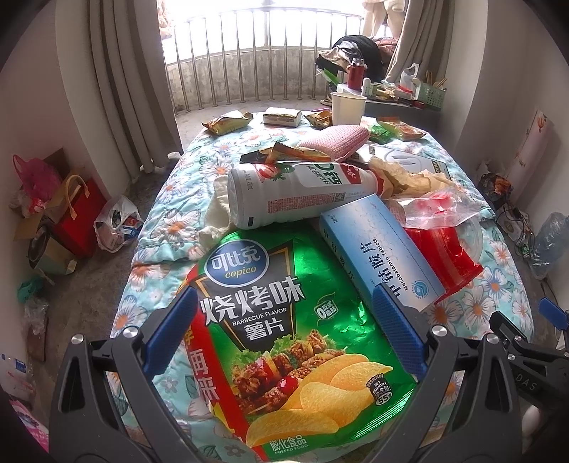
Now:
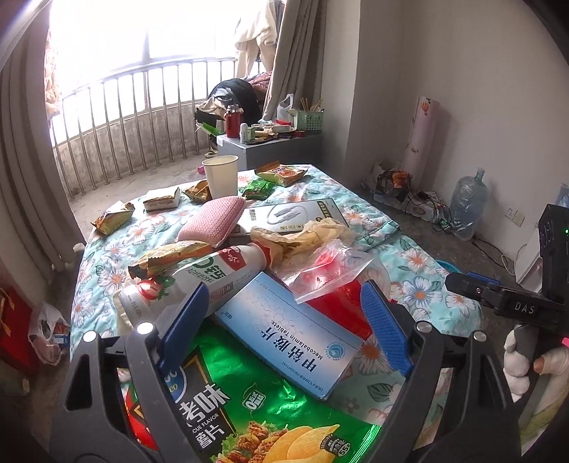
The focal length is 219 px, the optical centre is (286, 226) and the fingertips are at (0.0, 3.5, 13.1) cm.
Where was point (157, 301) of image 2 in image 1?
[272, 181]
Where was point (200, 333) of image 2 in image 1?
[296, 230]
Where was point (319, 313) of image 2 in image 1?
[416, 248]
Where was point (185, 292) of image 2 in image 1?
[301, 183]
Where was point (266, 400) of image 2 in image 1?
[337, 314]
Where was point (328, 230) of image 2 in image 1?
[439, 183]
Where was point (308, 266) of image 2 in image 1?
[422, 197]
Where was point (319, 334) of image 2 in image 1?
[411, 266]
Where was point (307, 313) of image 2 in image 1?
[407, 243]
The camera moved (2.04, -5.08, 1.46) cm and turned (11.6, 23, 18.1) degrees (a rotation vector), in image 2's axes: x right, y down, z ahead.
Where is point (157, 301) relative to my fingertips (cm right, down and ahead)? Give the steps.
In image 1: (272, 181)
Lens distortion: too large to triangulate
Estimated depth ~ 16.2 cm
Right of the camera ~ -11.4 cm
Down from the camera ~ 6.6 cm
From the fingertips = (right, down, depth) - fingertips = (-11.4, 6.6, 16.2) - (0.0, 3.5, 13.1) = (-11.4, 3.1, 3.1) cm
Would the fingertips close on that exact spot? no
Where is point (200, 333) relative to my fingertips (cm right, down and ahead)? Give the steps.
In image 1: (296, 230)
Lens distortion: too large to triangulate
Estimated depth ~ 18.9 cm
Right of the camera ~ -8.7 cm
Down from the camera ~ 10.8 cm
From the fingertips = (right, down, depth) - fingertips = (-8.7, 10.8, 18.9) - (0.0, 3.5, 13.1) = (-8.7, 7.3, 5.8) cm
Would the fingertips close on that exact spot? no
